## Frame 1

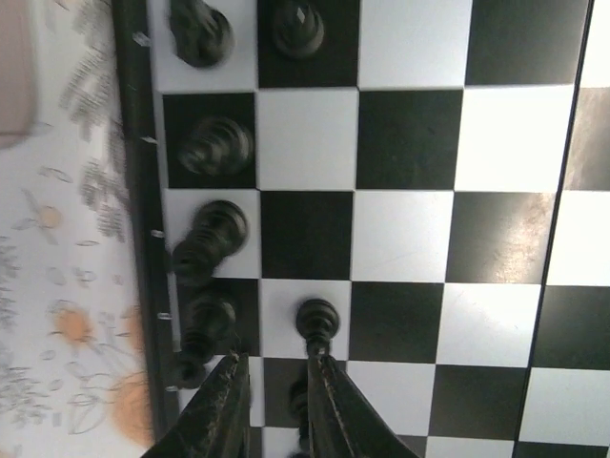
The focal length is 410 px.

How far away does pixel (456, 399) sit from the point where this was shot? The range from the camera to pixel (456, 399) is 0.157 m.
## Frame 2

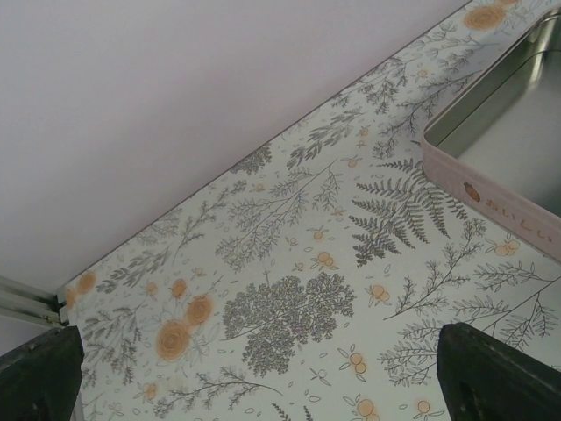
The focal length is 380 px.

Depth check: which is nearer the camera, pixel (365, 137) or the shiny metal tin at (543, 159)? The nearer to the camera, of pixel (365, 137) and the shiny metal tin at (543, 159), is the shiny metal tin at (543, 159).
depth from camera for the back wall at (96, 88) Seen from the camera, the back wall at (96, 88) lies at a depth of 0.337 m.
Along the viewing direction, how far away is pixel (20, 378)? Looking through the camera, pixel (20, 378) is about 0.069 m away.
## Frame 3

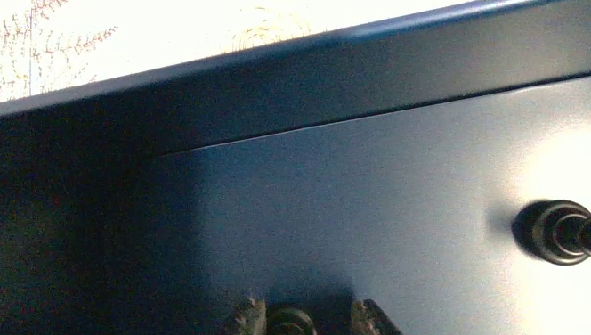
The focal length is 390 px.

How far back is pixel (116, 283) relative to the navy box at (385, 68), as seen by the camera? Along the optical axis, pixel (116, 283) is offset behind the navy box at (385, 68) by 0.044 m.
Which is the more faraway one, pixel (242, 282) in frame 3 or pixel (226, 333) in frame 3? Checking pixel (242, 282) in frame 3 against pixel (226, 333) in frame 3, the farther from the camera turns out to be pixel (242, 282) in frame 3.
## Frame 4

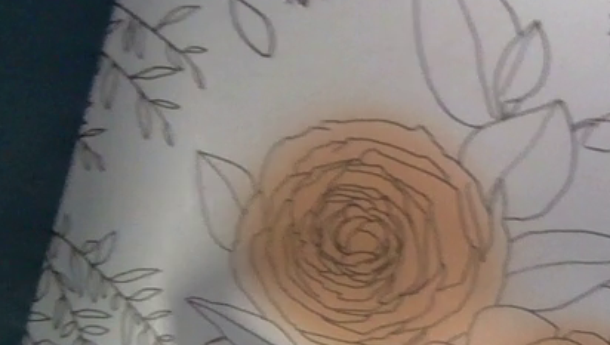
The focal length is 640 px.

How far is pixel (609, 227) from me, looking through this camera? The depth of pixel (609, 227) is 0.085 m.
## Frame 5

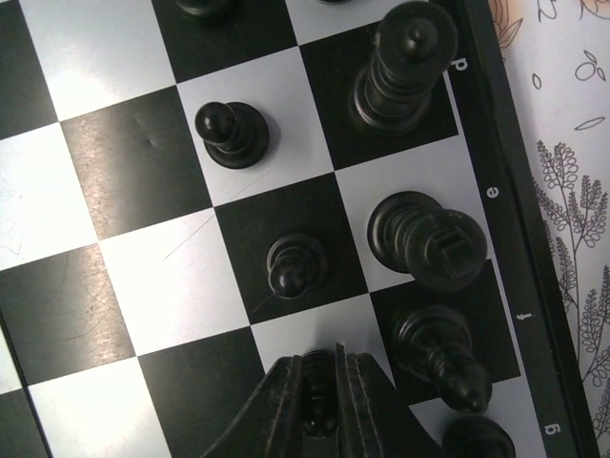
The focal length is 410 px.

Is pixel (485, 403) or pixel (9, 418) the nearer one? Comparing pixel (485, 403) and pixel (9, 418), the smaller distance from the camera belongs to pixel (485, 403).
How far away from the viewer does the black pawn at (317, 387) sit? From where the picture was taken, the black pawn at (317, 387) is about 0.094 m away.
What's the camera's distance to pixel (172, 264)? The camera sees pixel (172, 264) at a depth of 0.106 m.
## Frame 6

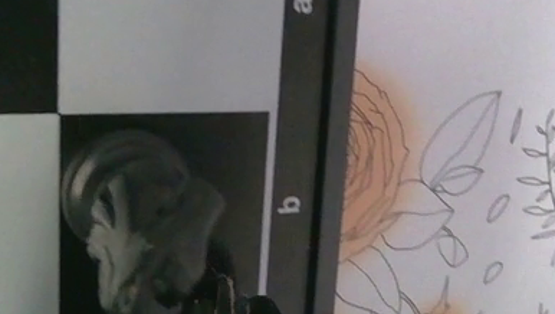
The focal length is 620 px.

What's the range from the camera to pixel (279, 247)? Pixel (279, 247) appears at a camera distance of 0.102 m.
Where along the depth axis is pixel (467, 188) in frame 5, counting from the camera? Relative to the camera, pixel (467, 188) in frame 5 sits at a depth of 0.099 m.
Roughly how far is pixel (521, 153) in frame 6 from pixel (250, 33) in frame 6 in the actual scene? Pixel (521, 153) in frame 6 and pixel (250, 33) in frame 6 are 0.081 m apart.
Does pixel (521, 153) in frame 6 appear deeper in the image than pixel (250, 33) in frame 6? yes
